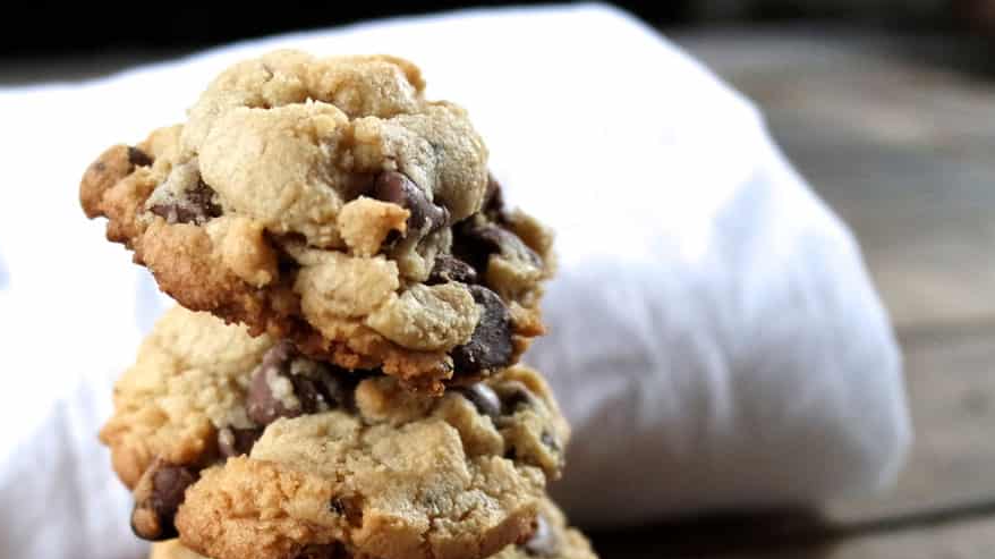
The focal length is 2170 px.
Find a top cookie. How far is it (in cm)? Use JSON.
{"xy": [334, 220], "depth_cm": 25.1}
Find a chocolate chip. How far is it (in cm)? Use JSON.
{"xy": [291, 386], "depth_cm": 27.1}
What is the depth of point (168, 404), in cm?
27.7
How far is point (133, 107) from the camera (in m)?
0.357
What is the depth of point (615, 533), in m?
0.379
